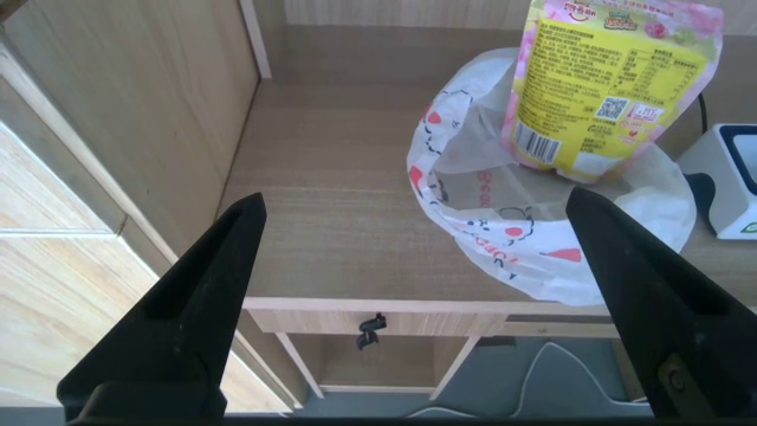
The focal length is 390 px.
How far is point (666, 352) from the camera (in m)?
0.08
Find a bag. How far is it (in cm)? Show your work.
Position in the image: (619, 59)
Opposite edges: (517, 67), (690, 103)
Apparent size = √((690 − 517)² + (103 − 67)²) = 177 px
True size ≈ 16.3 cm
Distance = focal length × true size / apparent size = 390 × 16.3 / 177 = 35.9 cm
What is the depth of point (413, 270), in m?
0.39
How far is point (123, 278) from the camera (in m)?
0.34
